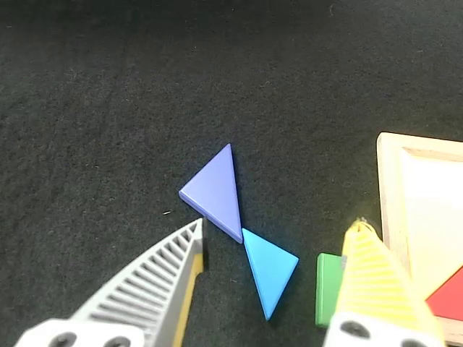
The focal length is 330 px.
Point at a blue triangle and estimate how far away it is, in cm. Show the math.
Pixel: (270, 267)
Opposite edges: (252, 275), (297, 262)
Size in pixels = sqrt((297 - 252)^2 + (275 - 262)^2) = 47 px
Actual size: about 2.5 cm
Distance = focal length * actual size / size in pixels = 330 * 2.5 / 47 = 17.6 cm
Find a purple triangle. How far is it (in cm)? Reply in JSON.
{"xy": [214, 192], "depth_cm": 19.5}
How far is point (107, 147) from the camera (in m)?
0.221
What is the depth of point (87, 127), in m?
0.230
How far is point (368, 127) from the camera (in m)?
0.224
